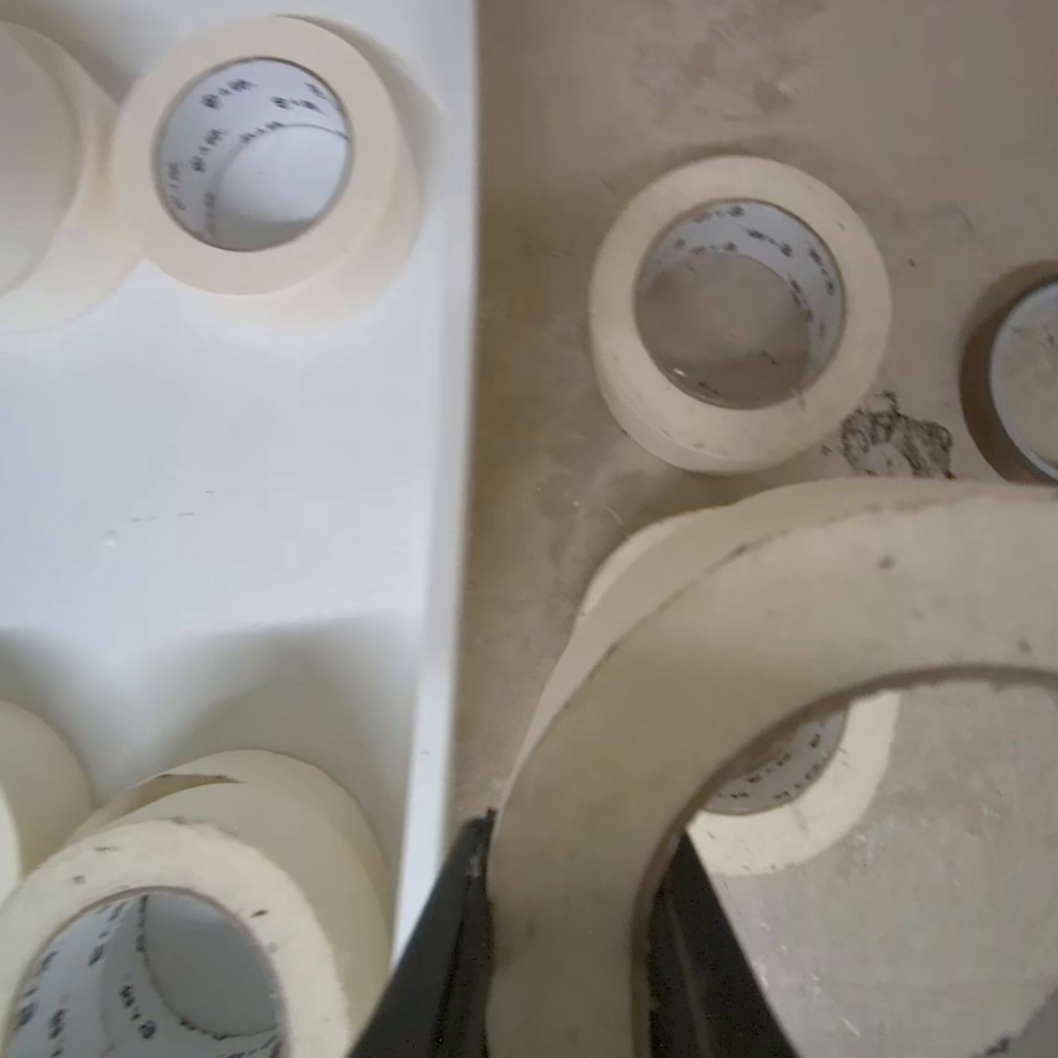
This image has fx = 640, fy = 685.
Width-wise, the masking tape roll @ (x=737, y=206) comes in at 11 centimetres.
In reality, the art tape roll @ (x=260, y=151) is 11 centimetres wide.
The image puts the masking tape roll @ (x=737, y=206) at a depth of 25 centimetres.
